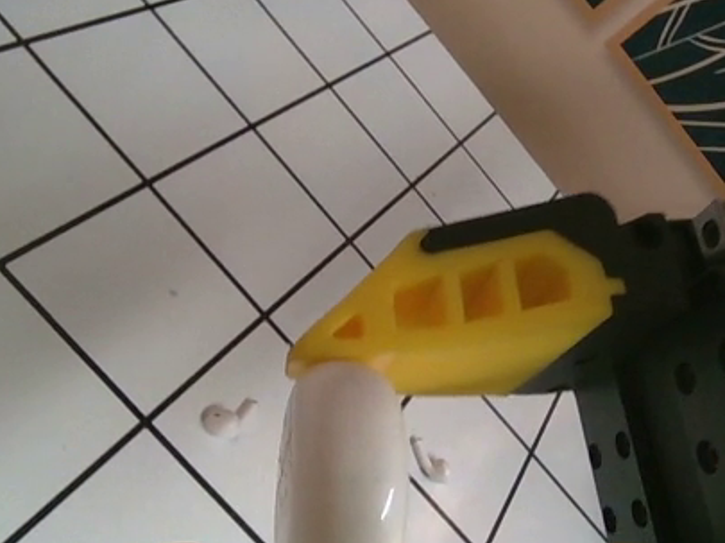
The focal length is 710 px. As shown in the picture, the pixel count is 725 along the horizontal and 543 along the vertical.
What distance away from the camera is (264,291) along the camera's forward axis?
42.5cm

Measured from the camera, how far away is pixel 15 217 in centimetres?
35.3

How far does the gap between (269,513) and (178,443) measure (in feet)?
0.194

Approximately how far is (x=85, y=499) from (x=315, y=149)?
0.292 metres

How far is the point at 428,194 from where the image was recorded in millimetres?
572

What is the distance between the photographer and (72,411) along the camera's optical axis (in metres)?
0.324

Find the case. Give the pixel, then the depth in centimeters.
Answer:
[342,499], 11.7 centimeters

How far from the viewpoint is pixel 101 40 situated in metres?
0.441

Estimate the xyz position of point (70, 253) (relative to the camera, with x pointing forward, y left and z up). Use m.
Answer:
(0.362, 0.146, 0.009)

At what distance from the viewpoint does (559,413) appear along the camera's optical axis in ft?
1.778

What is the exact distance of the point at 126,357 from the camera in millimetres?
352

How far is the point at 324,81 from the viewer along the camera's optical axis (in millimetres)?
559

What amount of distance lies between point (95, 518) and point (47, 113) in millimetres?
217

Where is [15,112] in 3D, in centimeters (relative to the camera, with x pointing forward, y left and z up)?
(38.1, 18.1, 8.3)

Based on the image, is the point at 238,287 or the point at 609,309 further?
the point at 238,287

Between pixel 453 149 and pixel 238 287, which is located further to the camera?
pixel 453 149
